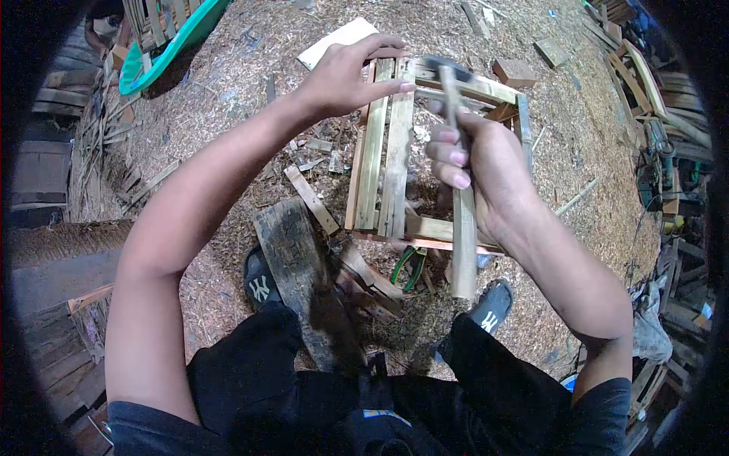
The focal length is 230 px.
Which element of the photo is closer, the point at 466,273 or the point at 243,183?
the point at 466,273

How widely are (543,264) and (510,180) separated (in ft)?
0.268

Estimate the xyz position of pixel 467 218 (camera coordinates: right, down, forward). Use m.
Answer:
(0.078, -0.014, 0.172)

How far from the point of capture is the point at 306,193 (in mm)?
487

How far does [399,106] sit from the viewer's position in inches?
9.63

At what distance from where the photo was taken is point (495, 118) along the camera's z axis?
0.332 metres

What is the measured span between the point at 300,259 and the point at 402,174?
29.1 cm

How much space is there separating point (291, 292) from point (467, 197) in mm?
407

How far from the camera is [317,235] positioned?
501 mm

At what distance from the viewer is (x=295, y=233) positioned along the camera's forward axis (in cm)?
45.2

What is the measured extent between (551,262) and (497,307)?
1.339 ft

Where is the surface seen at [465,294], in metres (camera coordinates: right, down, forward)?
(0.072, 0.044, 0.159)

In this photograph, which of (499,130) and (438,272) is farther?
(438,272)

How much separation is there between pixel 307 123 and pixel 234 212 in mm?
363

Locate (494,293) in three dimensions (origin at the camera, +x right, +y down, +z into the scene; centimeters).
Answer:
(31.1, 14.4, 50.1)

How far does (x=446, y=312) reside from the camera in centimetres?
53.3

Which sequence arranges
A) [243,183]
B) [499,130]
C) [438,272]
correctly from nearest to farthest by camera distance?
[499,130] → [243,183] → [438,272]

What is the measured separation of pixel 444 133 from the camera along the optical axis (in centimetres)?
19.1

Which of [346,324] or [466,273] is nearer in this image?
[466,273]

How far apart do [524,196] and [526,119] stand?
202mm

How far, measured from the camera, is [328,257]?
504 mm

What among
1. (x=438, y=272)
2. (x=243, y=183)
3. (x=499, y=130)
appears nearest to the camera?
(x=499, y=130)

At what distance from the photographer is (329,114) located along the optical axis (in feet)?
0.754
